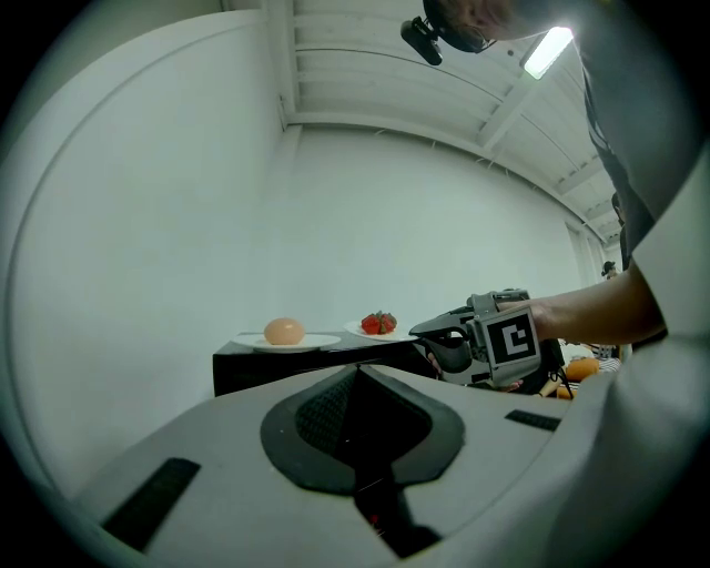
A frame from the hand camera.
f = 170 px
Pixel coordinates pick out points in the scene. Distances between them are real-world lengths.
[INFO] distance the spot at [242, 295] to the spot at [468, 267]: 152.1 centimeters
[INFO] Euclidean distance the spot at [222, 327] to the spot at [276, 200]: 83.6 centimeters
[INFO] point-to-point distance the spot at [257, 165]–the spot at [326, 321]: 105.5 centimeters
[INFO] the spot at [242, 295] range from camera: 77.5 centimeters
[INFO] the spot at [222, 327] distance from lens: 59.4 centimeters
[INFO] the spot at [500, 190] z distance from camera: 138.1 centimeters
[INFO] camera depth of the spot at [276, 200]: 97.9 centimeters
[INFO] the spot at [468, 267]-the spot at [257, 165] closer to camera: the spot at [257, 165]
